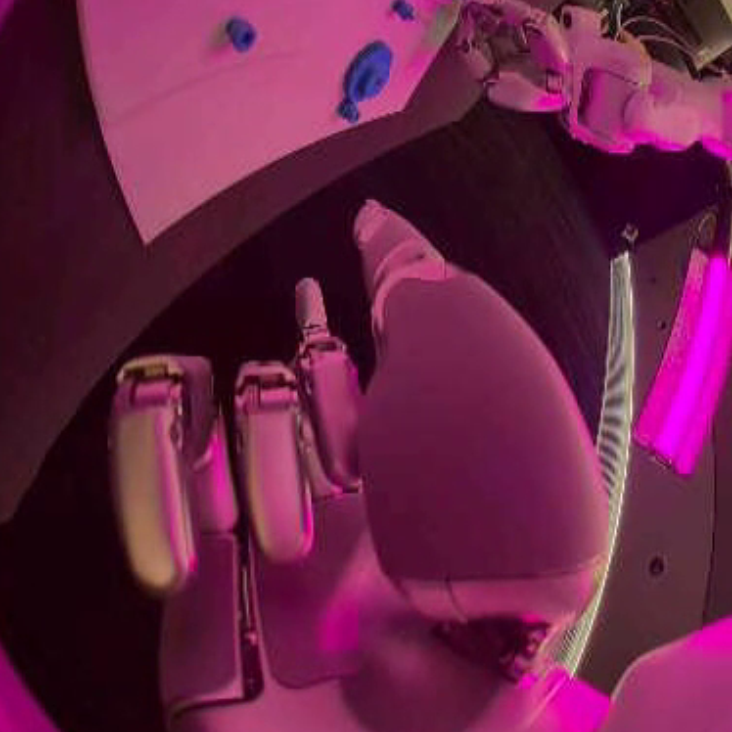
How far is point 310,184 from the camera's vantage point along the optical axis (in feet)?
1.148

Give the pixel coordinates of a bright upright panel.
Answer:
[687,359]

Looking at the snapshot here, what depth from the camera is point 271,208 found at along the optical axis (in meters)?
0.317

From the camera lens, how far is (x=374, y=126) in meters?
0.342

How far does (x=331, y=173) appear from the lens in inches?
14.56

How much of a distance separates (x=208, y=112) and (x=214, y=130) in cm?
1.8

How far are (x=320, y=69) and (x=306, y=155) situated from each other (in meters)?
0.116

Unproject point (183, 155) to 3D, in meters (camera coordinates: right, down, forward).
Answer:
(-0.136, -0.117, 0.141)

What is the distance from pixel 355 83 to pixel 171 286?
272 mm

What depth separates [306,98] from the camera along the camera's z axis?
19.1 cm

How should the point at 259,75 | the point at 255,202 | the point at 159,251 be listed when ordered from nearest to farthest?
the point at 259,75
the point at 159,251
the point at 255,202

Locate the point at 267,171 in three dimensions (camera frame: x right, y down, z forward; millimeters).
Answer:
(-111, -167, 246)

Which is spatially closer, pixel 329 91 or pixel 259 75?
pixel 259 75

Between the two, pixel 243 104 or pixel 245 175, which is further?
pixel 245 175

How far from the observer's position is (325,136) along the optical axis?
26.8 cm

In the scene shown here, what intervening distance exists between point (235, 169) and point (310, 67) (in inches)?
3.92

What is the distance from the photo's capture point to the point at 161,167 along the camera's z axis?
0.132 metres

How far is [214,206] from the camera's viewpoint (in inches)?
8.67
